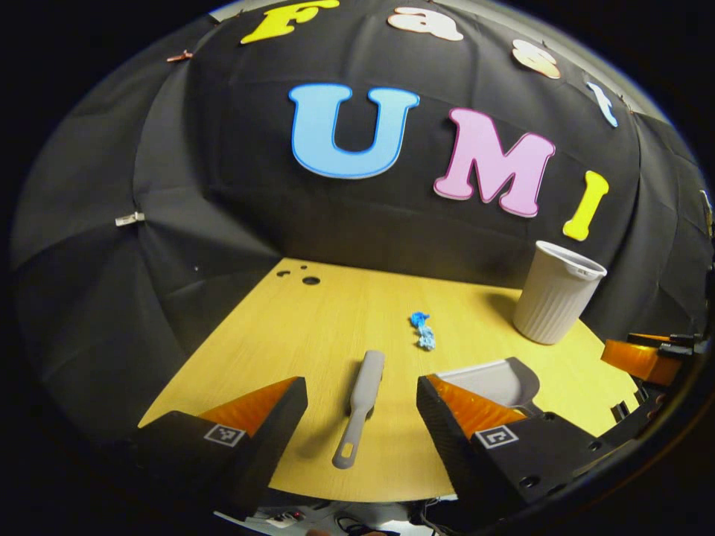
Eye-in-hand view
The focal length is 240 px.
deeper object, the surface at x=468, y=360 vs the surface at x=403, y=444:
the surface at x=468, y=360
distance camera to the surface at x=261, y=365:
14.3 in
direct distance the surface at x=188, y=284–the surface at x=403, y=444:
29.3 in
